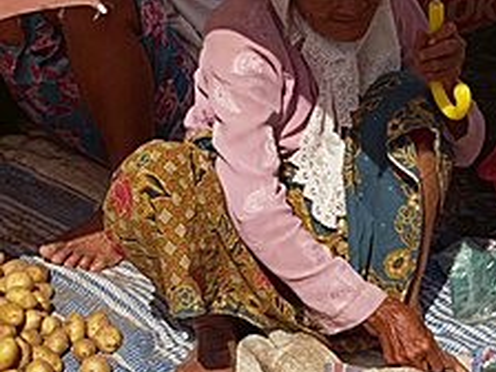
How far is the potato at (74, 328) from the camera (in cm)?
370.7
